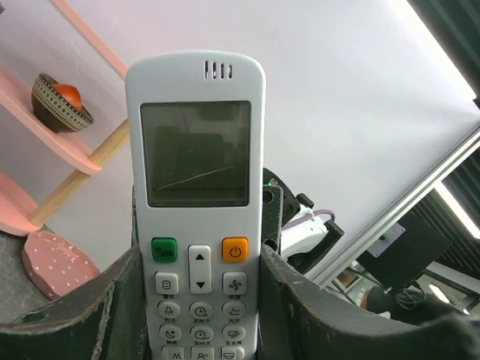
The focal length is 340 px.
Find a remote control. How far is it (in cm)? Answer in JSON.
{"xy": [195, 102], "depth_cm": 11.3}
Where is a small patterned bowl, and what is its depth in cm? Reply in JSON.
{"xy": [54, 110], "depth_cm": 54.3}
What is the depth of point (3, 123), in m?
0.743
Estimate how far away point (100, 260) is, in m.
0.822
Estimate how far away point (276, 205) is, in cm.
20.8
